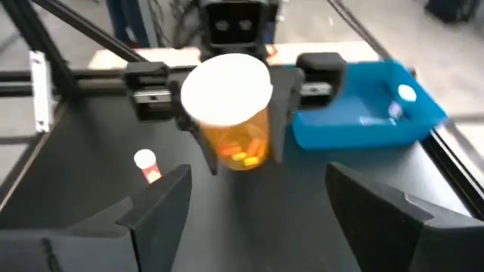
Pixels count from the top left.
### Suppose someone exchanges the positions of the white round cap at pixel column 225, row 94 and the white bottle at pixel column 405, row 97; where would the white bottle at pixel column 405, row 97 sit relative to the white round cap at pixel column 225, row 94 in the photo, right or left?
left

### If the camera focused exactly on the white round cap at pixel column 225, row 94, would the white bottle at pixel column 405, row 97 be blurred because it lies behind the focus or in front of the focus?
behind the focus

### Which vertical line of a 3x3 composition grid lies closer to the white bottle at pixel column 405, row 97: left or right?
right

